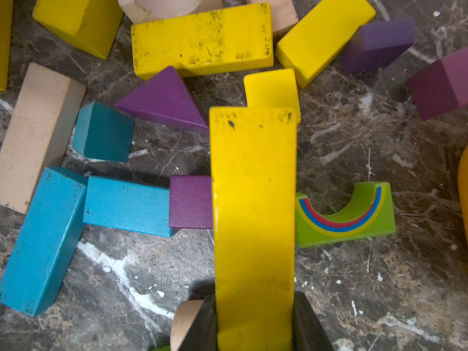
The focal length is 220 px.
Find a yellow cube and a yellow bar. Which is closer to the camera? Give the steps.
Yellow cube: at (313, 42), depth ≈ 14.2 cm
Yellow bar: at (253, 133), depth ≈ 7.3 cm
Comparison: 7.3 < 14.2
Answer: yellow bar
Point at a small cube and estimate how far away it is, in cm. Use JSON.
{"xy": [102, 137], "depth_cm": 12.8}
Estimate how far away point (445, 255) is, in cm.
15.7
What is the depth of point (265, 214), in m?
0.077
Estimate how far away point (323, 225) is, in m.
0.128
